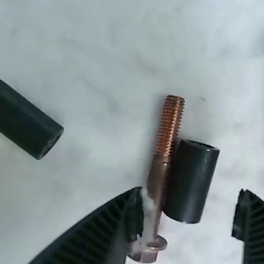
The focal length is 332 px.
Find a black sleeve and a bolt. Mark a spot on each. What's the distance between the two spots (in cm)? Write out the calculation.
Black sleeve: at (192, 181), depth ≈ 13.9 cm
Bolt: at (160, 162), depth ≈ 14.3 cm
Gap in the image plane ≈ 1.5 cm
Depth gap = 14.3 - 13.9 = 0.4 cm
Straight-line distance = sqrt(gap in the image plane^2 + depth gap^2) = sqrt(1.5^2 + 0.4^2) = 1.6 cm
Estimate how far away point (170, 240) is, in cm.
15.9
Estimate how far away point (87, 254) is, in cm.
9.4
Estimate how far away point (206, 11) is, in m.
0.145
